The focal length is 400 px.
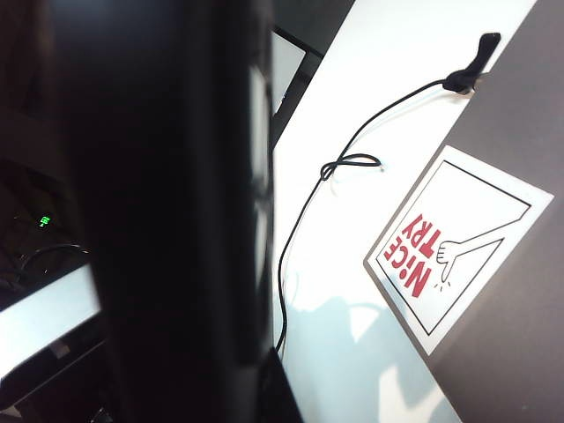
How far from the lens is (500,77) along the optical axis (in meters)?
0.232

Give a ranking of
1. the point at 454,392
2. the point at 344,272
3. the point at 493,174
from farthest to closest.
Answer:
the point at 344,272
the point at 493,174
the point at 454,392

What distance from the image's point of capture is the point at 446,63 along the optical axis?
337 mm

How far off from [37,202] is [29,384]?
5081 millimetres

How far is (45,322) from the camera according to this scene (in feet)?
0.460

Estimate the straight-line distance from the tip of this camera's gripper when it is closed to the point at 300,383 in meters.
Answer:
0.255

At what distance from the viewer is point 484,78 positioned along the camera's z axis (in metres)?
0.246

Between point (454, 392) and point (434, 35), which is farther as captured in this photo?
point (434, 35)

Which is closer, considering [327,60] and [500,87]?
[500,87]

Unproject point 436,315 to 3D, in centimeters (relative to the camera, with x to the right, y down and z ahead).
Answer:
(7.4, 5.2, 19.9)

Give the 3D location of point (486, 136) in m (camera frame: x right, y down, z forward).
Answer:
(0.110, -0.041, 0.222)

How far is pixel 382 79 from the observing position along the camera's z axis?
450 millimetres

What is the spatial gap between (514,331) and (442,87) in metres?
0.226

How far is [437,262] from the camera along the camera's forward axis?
0.213 m

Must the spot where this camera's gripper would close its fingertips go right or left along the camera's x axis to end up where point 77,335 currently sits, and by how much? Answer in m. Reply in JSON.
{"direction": "left", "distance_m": 0.069}

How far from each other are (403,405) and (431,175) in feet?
0.440

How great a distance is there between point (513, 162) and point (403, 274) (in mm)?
84

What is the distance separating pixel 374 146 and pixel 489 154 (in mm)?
185

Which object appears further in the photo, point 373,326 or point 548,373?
point 373,326

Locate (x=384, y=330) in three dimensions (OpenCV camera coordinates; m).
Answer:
(0.063, 0.077, 0.259)

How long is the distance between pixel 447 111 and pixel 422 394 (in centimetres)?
20.2

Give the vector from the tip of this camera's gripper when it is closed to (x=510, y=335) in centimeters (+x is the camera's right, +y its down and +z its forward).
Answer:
(9.7, 1.2, 6.3)

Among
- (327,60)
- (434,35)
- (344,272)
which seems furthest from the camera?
(327,60)

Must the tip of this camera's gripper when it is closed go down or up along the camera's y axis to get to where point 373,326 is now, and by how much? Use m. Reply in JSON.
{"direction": "down", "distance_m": 0.041}

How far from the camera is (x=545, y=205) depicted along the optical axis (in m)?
0.170

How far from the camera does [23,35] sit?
3.716m

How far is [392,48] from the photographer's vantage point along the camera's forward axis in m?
0.463
